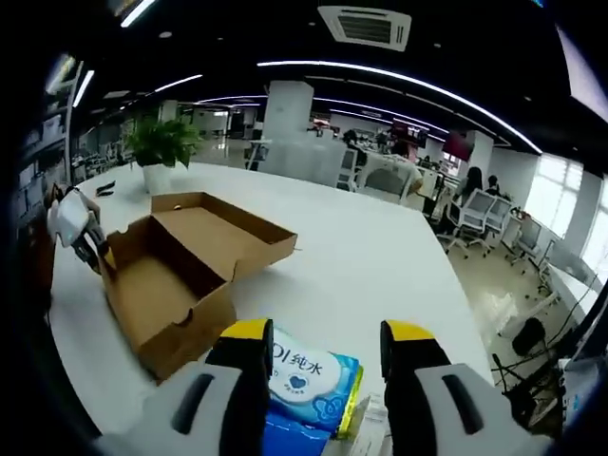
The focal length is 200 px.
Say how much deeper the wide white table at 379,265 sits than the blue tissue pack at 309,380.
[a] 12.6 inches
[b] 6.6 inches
a
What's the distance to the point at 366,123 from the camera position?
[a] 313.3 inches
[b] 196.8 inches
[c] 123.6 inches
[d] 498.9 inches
b
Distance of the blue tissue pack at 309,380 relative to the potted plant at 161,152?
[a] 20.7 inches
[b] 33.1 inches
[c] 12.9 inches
b
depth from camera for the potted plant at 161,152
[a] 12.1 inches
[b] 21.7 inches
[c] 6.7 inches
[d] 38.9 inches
b
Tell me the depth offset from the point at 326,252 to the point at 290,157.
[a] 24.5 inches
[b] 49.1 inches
a
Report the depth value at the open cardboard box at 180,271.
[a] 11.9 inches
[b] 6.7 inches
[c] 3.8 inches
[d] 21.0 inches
a
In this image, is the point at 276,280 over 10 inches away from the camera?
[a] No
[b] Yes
b
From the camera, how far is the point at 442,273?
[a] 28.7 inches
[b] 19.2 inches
b
